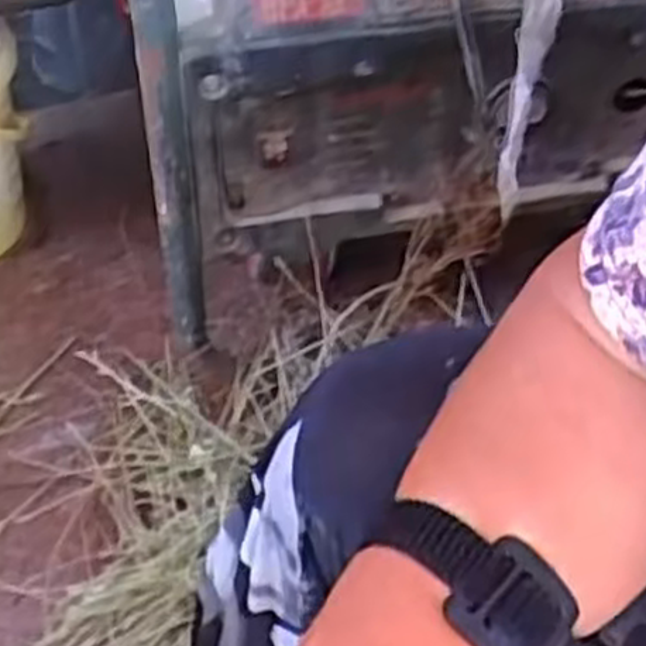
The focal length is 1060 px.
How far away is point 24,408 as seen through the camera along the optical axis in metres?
1.08

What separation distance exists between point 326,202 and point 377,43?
16.8 centimetres

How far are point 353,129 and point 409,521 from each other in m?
0.60

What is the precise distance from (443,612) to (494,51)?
61.6cm

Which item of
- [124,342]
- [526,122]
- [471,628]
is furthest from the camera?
[124,342]

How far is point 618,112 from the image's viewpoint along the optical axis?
0.94m

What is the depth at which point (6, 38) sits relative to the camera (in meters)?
1.13

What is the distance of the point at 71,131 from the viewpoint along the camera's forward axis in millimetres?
1540

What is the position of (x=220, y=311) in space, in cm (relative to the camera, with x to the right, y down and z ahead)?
(-11.7, -1.4, 121.3)

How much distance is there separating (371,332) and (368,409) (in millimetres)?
528

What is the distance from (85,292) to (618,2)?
26.51 inches

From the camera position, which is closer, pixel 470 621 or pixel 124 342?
pixel 470 621

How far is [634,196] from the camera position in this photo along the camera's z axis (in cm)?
35.9

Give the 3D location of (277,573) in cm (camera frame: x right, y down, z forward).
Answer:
(-2.1, 11.5, 50.0)

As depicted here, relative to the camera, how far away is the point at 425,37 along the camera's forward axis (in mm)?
832

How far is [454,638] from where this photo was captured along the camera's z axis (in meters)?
0.32

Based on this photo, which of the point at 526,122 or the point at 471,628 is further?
the point at 526,122

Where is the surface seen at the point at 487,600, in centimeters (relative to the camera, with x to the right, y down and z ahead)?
(4.9, 8.2, 32.7)

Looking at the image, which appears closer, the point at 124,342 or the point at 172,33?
the point at 172,33

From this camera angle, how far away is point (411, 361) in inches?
17.75

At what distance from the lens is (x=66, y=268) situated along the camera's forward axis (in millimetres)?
1260

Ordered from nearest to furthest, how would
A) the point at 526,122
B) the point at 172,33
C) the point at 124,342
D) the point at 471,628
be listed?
the point at 471,628, the point at 172,33, the point at 526,122, the point at 124,342

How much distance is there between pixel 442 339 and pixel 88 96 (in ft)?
4.01
